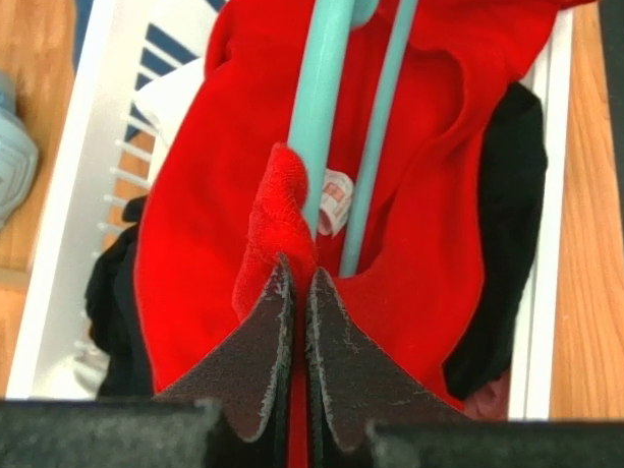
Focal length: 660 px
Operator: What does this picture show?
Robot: Your dark gripper is at a bunched piece of red cloth in a white basket, with teal bars and black fabric also in the basket, on a wood-look surface.
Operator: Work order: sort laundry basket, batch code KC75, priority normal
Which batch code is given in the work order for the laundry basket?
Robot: The batch code is KC75.
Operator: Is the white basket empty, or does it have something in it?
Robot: The basket has several pieces of fabric in it.
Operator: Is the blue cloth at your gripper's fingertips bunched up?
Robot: It's bunched up, but it's red, not blue.
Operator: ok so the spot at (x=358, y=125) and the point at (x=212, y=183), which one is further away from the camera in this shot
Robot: The point at (x=212, y=183)
